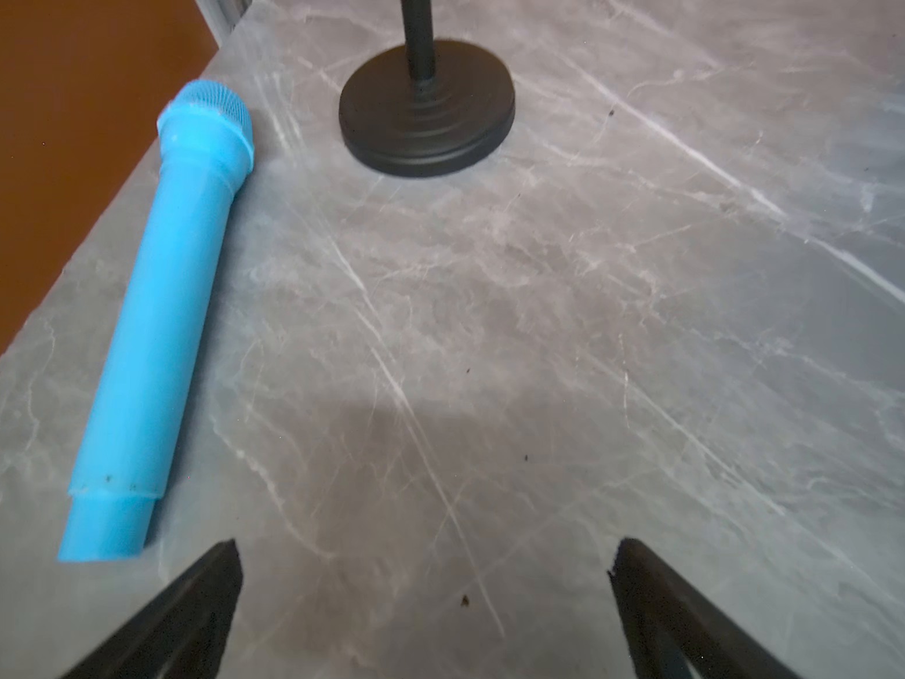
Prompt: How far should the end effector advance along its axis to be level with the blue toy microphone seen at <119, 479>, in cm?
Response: 4.7 cm or so.

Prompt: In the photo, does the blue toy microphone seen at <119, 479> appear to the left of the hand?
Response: yes

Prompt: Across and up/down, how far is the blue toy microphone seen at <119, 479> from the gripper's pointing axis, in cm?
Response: The gripper should go 11.8 cm to the left and 2.2 cm down.

